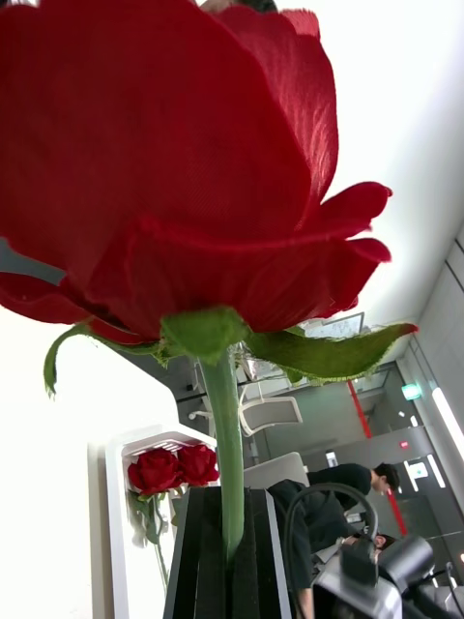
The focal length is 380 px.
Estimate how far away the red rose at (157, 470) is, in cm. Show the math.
Real span: about 8.3 cm
Opposite edges: (130, 479), (178, 464)
Span in the image = sqrt((178 - 130)^2 + (479 - 464)^2) = 50 px
Distance from the camera = focal length * real span / span in the image = 380 * 8.3 / 50 = 63.1 cm
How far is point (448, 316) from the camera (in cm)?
390.5
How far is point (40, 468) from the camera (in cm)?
44.0
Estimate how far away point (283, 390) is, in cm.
507.0
